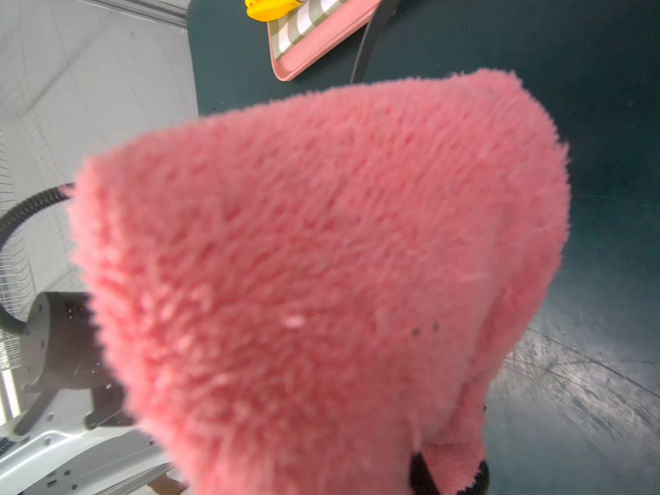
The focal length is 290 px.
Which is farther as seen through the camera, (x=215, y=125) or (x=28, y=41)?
(x=28, y=41)

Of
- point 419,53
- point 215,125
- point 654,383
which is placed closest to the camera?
point 215,125

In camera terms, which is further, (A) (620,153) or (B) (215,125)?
(A) (620,153)

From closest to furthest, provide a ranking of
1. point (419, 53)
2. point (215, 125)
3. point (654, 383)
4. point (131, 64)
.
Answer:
1. point (215, 125)
2. point (654, 383)
3. point (419, 53)
4. point (131, 64)

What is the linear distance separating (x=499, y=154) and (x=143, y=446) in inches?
21.54

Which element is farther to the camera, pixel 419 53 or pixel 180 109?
pixel 180 109

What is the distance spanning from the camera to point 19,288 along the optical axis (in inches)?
24.17

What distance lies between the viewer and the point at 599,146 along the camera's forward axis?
0.539 feet

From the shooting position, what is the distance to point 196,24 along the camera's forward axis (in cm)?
68.0

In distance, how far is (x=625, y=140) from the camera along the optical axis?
155 millimetres

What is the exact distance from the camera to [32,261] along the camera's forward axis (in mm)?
632

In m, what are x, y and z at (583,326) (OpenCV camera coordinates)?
(0.167, 0.048, 0.180)

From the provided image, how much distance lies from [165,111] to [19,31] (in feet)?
0.796

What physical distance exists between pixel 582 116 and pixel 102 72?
854mm

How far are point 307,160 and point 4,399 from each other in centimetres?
85.5

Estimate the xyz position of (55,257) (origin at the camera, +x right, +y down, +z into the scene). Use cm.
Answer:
(-55.8, 2.0, 65.0)

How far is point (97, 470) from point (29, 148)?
1.864 ft

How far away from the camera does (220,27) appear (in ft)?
1.889

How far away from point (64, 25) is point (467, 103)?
88.0 cm

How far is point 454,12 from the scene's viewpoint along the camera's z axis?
8.74 inches

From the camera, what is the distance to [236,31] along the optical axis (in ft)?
1.713

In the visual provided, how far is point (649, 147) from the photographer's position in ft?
0.484

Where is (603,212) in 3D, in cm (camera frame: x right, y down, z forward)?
(16.7, -2.0, 16.6)
